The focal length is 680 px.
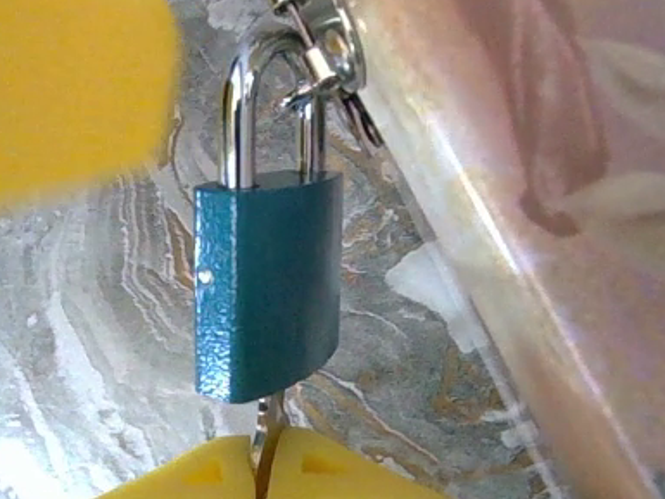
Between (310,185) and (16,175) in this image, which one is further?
(310,185)

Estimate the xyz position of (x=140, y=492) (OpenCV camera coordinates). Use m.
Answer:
(-0.021, 0.027, 0.075)

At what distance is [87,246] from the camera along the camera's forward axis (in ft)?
0.479

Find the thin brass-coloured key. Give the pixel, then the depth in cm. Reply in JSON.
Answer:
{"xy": [263, 449], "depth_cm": 8.5}

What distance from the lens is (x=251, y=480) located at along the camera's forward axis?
79mm

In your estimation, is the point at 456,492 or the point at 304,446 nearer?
the point at 304,446

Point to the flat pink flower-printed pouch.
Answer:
[596,147]

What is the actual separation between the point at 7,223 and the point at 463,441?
110 millimetres

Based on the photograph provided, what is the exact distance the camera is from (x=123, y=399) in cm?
13.8

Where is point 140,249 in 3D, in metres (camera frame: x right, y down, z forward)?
(-0.042, 0.000, 0.144)

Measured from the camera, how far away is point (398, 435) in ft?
0.426

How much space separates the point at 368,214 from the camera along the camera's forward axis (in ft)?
0.455

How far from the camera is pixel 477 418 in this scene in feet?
0.422

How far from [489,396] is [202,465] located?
2.53 inches

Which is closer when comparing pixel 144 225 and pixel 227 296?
pixel 227 296

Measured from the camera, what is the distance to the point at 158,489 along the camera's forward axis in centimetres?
7.6

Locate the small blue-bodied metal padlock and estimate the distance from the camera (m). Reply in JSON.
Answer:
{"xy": [268, 287], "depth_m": 0.077}

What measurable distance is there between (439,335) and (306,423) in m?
0.031

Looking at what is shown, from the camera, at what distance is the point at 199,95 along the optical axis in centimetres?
14.9

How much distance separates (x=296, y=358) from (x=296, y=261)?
0.011 metres
